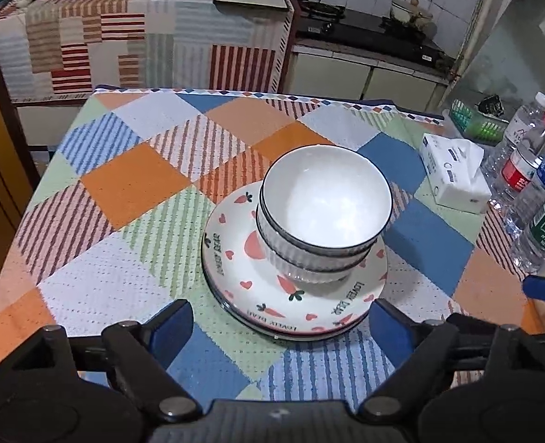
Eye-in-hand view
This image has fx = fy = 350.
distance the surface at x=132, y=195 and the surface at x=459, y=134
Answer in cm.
The distance is about 57.9 cm.
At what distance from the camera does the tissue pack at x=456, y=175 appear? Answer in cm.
Depth: 49.2 cm.
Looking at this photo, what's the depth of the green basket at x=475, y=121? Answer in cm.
About 54.9 cm.
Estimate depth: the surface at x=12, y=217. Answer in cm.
Depth: 56.2 cm.
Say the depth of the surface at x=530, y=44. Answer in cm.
Approximately 84.4 cm.
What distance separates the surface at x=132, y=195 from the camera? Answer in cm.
I'd say 43.9 cm.
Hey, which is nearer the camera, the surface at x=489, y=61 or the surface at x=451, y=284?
The surface at x=451, y=284 is nearer the lens.
